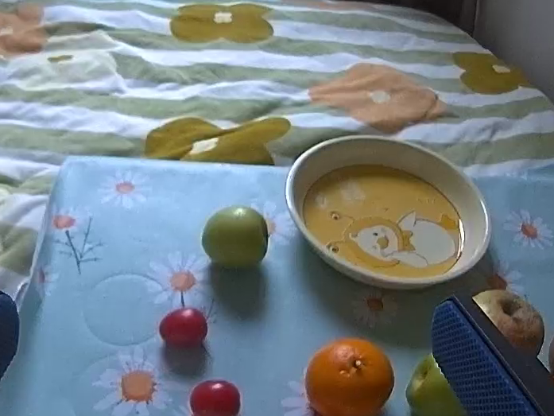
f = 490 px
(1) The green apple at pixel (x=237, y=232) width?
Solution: Something like 5.3 cm.
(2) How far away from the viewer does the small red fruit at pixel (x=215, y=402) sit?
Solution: The depth is 29.0 cm.
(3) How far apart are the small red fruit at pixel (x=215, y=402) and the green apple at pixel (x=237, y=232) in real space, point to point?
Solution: My estimate is 13.9 cm.
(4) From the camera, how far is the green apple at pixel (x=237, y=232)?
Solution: 38.6 cm from the camera.
